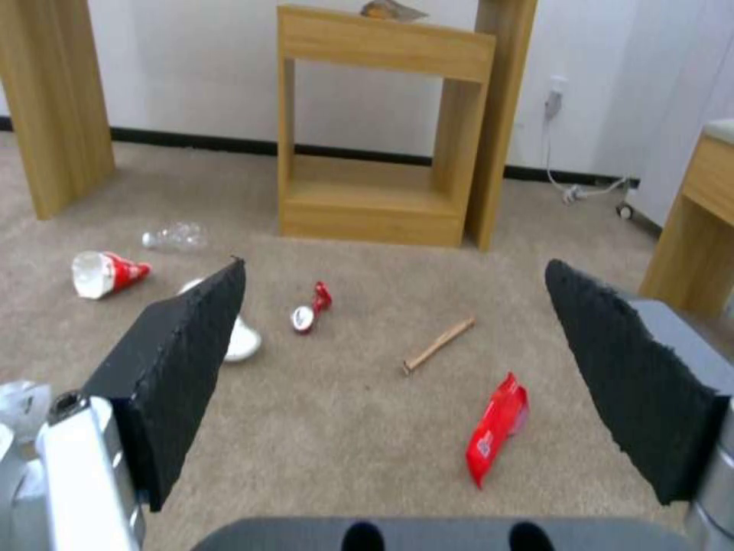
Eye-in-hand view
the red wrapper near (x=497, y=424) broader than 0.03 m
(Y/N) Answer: Y
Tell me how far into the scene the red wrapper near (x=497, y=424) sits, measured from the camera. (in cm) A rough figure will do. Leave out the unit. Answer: 66
